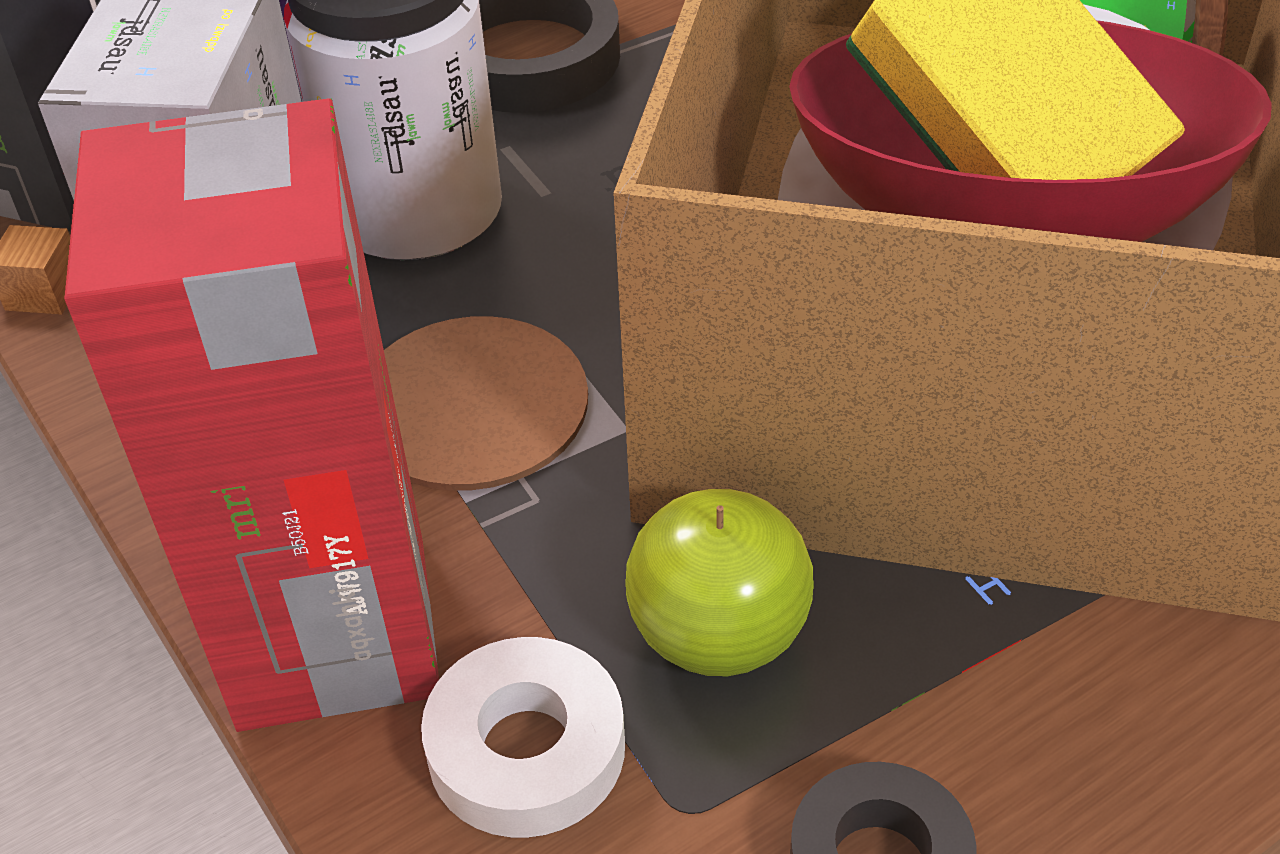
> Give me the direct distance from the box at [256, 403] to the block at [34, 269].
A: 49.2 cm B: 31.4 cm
B: 31.4 cm
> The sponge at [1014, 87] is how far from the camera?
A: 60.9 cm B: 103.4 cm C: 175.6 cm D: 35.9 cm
A: 60.9 cm
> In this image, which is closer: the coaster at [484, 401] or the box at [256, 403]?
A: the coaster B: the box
B: the box
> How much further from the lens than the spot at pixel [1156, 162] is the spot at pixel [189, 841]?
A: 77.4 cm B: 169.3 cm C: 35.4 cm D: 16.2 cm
A: 77.4 cm
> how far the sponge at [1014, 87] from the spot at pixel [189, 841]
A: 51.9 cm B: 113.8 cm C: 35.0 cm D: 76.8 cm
B: 113.8 cm
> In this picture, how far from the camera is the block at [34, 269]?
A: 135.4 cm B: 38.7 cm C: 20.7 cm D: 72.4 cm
D: 72.4 cm
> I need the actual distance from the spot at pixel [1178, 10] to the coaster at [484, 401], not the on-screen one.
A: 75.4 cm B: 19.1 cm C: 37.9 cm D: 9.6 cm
C: 37.9 cm
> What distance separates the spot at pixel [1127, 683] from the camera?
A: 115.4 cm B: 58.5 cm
B: 58.5 cm
